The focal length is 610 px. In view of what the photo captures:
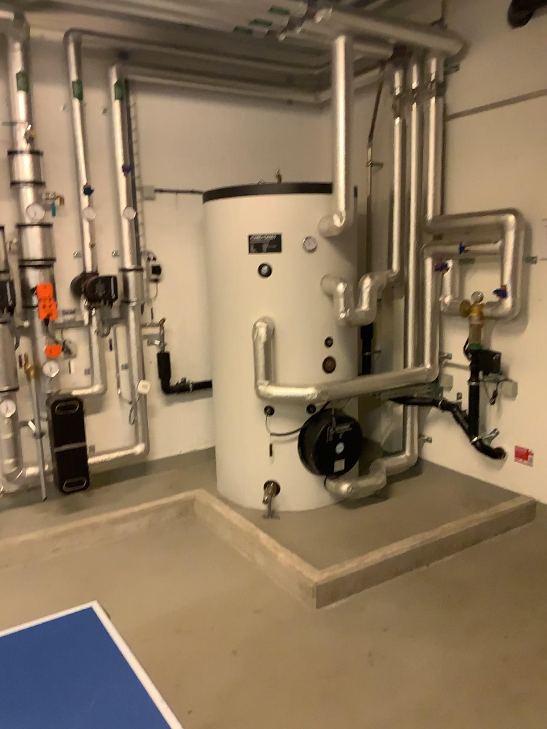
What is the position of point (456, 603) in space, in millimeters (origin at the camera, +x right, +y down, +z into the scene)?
(826, 1113, 2727)

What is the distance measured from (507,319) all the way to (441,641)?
1839mm

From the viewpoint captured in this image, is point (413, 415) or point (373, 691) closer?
point (373, 691)

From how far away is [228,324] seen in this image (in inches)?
145

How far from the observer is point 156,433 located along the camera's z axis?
14.6 ft

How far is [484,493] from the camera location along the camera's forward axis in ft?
12.5

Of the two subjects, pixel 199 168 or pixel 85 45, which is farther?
pixel 199 168

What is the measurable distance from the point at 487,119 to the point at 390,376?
5.20 feet

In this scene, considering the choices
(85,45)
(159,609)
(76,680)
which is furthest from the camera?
(85,45)

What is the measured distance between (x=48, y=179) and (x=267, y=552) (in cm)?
261

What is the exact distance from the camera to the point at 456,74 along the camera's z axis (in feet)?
12.1

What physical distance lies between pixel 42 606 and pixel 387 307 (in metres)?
2.76

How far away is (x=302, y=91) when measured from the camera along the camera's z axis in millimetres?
4715

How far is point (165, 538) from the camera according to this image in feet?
11.2

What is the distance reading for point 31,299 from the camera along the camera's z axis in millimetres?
3787

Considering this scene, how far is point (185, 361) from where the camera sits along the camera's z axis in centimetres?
452

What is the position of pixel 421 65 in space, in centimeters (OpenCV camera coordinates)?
(90, -176, 366)

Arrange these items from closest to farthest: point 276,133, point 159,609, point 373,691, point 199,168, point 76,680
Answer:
point 76,680, point 373,691, point 159,609, point 199,168, point 276,133

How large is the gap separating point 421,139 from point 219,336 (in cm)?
180

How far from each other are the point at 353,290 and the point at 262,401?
86 centimetres

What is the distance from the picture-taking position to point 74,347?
158 inches

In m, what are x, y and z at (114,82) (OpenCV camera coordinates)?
(-1.02, -1.76, 3.89)

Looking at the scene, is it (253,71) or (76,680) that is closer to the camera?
(76,680)
